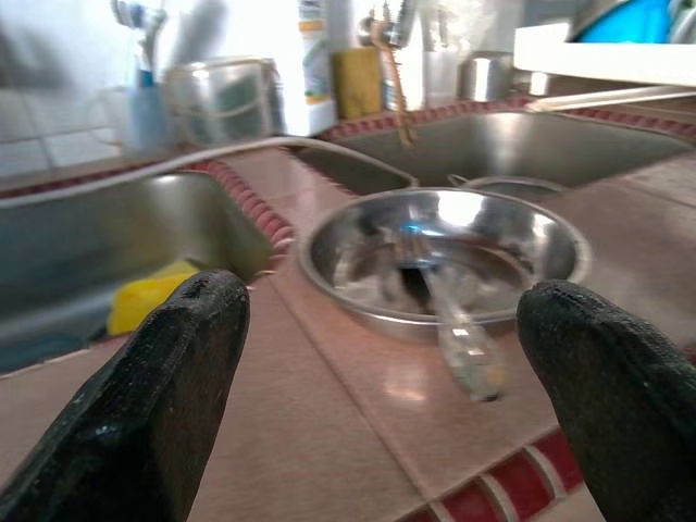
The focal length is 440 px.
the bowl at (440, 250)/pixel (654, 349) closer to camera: pixel (654, 349)
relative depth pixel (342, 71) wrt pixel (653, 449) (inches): 21.7
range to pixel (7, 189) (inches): 18.2
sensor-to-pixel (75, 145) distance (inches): 20.8
